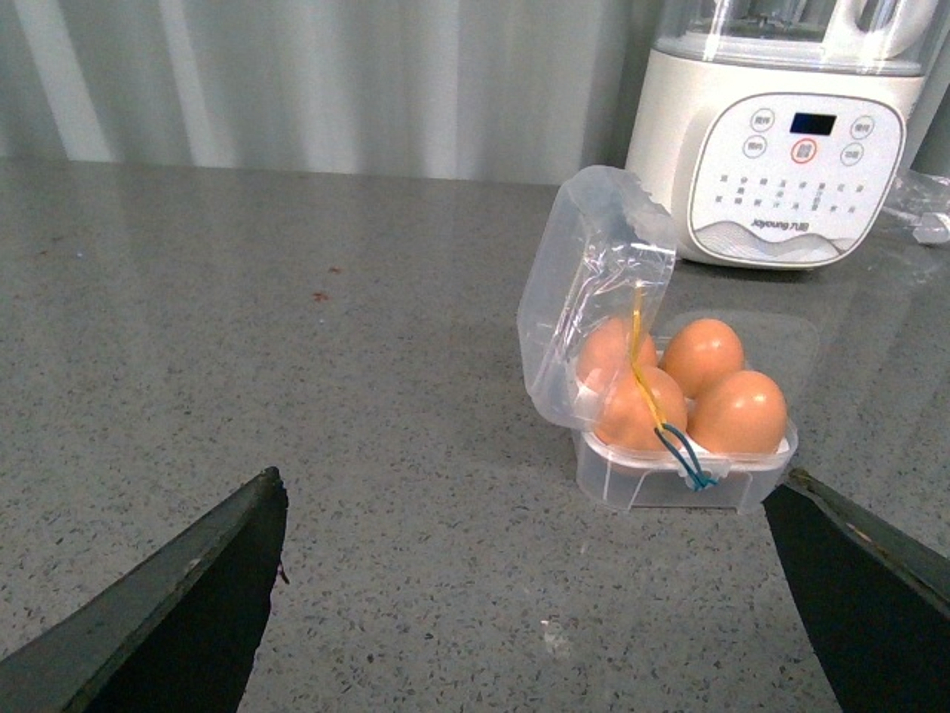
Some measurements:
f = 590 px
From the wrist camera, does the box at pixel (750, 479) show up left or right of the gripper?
right

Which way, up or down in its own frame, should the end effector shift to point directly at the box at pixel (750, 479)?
down

